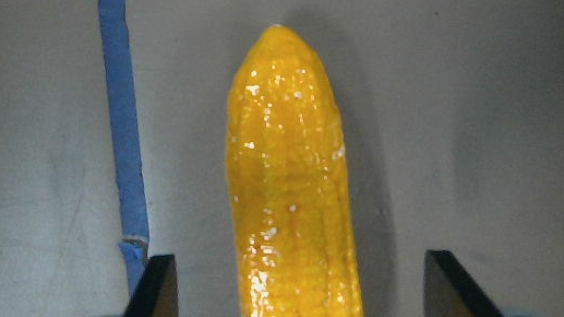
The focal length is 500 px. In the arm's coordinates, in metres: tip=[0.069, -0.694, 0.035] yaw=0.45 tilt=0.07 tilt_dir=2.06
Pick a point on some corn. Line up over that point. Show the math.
Corn: pixel (291, 188)
Where the gripper would land: (299, 276)
Offset right in the image ≈ -0.003 m
Offset up in the image ≈ 0.029 m
Image right, in the arm's axes = (cos(yaw), sin(yaw)) = (cos(0.45), sin(0.45)) = (0.900, 0.435)
Image up, in the arm's axes = (-sin(yaw), cos(yaw)) = (-0.435, 0.900)
Move = offset right · image right + offset up · image up = -0.003 · (0.900, 0.435) + 0.029 · (-0.435, 0.900) = (-0.015, 0.025) m
Goal = tip + move = (0.069, -0.694) + (-0.015, 0.025) = (0.054, -0.669) m
Length of the move = √((-0.015)² + 0.025²) = 0.029 m
Lined up to begin with (within 0.02 m)? 0.029 ≥ 0.02, so no
